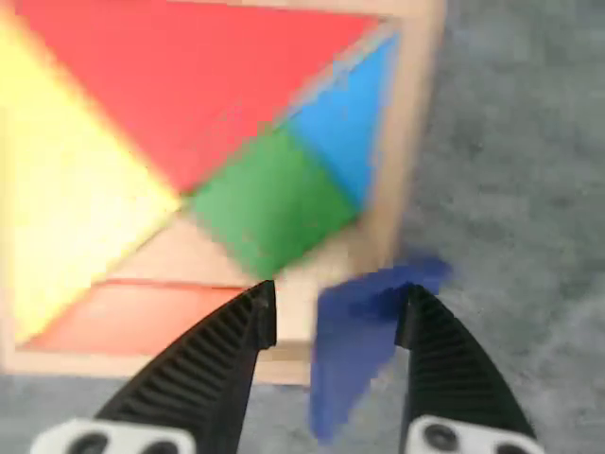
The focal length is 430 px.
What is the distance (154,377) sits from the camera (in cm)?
8.9

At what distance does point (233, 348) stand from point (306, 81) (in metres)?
0.072

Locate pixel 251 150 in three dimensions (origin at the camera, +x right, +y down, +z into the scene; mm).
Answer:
(-13, -21, 124)

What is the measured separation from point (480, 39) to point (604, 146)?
0.157ft

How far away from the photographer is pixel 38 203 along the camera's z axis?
133mm

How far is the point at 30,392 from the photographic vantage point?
0.164 meters

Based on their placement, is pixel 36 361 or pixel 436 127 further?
pixel 36 361

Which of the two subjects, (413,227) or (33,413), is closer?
(413,227)

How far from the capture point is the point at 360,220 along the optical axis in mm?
132

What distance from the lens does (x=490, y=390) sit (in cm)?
8.6

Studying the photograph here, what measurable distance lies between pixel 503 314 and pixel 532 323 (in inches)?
0.41

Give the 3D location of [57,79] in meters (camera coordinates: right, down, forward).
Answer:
(-0.066, -0.039, 0.119)

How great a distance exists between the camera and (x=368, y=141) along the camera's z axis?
0.123 meters

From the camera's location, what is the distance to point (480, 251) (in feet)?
0.442

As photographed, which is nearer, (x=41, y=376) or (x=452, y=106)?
(x=452, y=106)

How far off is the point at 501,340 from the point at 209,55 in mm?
129

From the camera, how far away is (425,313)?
110 mm

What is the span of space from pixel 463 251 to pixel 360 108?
0.182 ft

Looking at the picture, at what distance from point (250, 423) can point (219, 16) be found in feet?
0.458

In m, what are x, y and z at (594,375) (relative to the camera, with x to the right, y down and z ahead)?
(0.103, 0.053, 0.149)

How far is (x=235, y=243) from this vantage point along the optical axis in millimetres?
132
